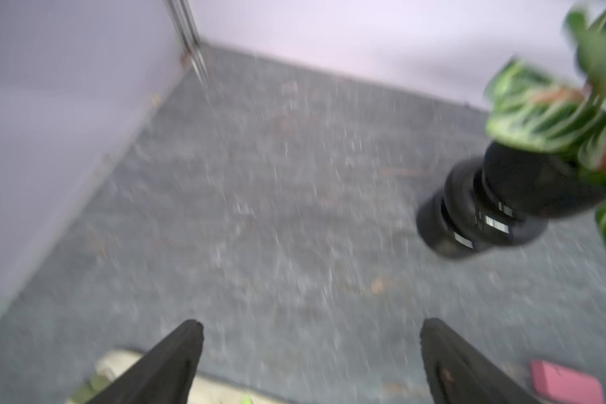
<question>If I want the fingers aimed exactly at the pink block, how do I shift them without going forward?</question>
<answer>10.6 inches right, 7.2 inches down</answer>
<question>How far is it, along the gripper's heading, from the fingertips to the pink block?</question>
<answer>2.8 inches</answer>
